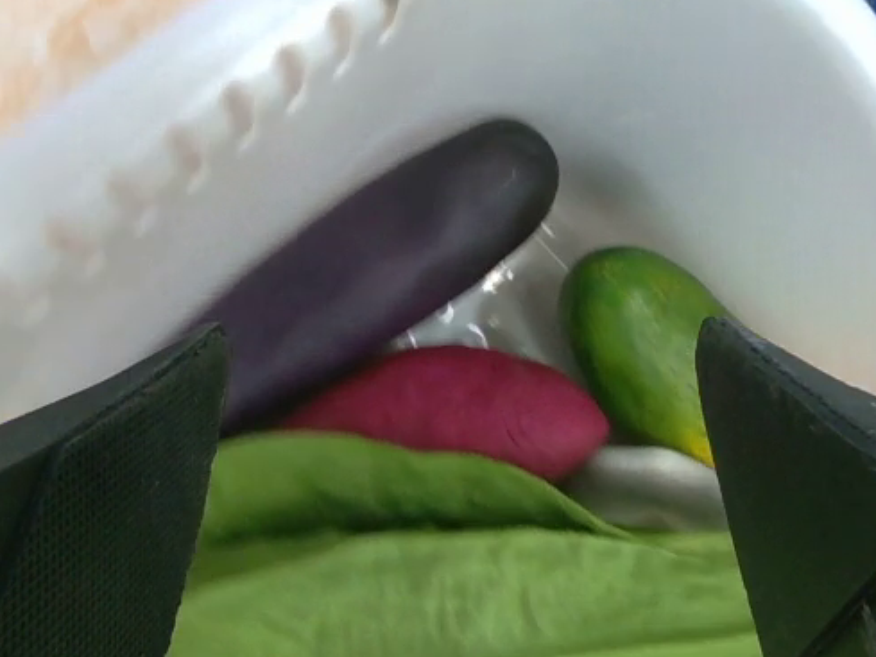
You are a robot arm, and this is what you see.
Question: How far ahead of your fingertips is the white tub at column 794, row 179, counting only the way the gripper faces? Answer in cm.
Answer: approximately 6.3 centimeters

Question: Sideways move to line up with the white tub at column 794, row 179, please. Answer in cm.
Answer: right by 8.7 centimeters

